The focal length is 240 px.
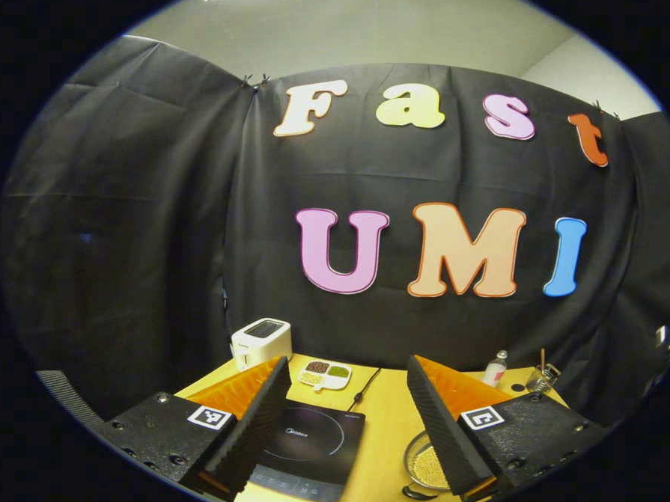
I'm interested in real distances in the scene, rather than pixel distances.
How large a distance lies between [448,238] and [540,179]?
39.2 centimetres

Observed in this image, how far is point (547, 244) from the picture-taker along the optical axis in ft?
1.686

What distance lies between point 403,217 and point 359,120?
0.418 m

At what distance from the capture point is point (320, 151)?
0.768 metres

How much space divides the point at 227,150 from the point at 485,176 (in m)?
0.957

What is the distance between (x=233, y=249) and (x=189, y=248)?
181mm

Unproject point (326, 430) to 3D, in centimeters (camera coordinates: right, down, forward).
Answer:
(-2.8, 44.0, 37.8)

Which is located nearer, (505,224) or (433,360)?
(505,224)

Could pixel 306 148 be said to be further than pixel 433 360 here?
Yes

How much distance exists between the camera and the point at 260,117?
0.862 meters

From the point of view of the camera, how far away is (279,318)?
86.2 cm

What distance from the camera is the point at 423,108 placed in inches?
24.80

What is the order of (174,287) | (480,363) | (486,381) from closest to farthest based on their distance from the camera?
(486,381)
(480,363)
(174,287)

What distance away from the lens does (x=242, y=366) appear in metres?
0.601

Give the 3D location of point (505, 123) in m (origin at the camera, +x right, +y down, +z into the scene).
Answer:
(0.550, -0.483, 0.525)

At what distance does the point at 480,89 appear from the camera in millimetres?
540

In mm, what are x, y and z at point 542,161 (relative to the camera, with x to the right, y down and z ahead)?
(650, -326, 492)

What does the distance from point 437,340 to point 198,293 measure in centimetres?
88.8

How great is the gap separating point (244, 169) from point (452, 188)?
0.769 meters

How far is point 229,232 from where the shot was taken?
89.4cm

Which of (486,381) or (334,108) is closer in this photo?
(486,381)

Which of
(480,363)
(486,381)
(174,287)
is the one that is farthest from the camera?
(174,287)

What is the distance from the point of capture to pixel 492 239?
585 mm
